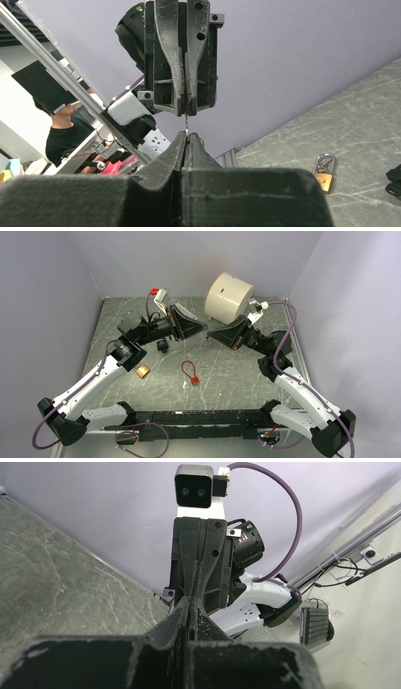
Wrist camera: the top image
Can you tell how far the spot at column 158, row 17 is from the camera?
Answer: Approx. 19.4 cm
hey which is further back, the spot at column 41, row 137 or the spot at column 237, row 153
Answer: The spot at column 41, row 137
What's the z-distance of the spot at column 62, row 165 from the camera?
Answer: Approx. 87.5 cm
